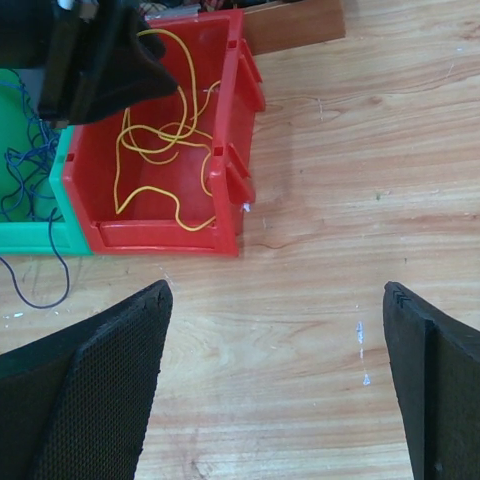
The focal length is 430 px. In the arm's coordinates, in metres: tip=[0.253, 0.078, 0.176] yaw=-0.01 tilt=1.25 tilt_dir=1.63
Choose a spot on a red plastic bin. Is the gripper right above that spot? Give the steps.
Red plastic bin: pixel (144, 230)
Spot straight below the gripper: (337, 350)
Offset right in the picture ~ -0.133 m
Offset up in the picture ~ 0.083 m
Picture right, in the arm's axes = (cos(yaw), sin(yaw)) = (cos(-0.01), sin(-0.01)) = (1.000, -0.010)
Picture up, in the arm's axes = (-sin(yaw), cos(yaw)) = (0.010, 1.000)
Move = offset right * picture right + offset up * picture up = -0.133 * (1.000, -0.010) + 0.083 * (0.010, 1.000) = (-0.132, 0.084) m
Target = tip + move = (0.253, 0.078) + (-0.132, 0.084) = (0.121, 0.162) m
Length of the move = sqrt((-0.132)**2 + 0.084**2) = 0.156 m
Lined up (within 0.02 m)? 0.156 >= 0.02, so no
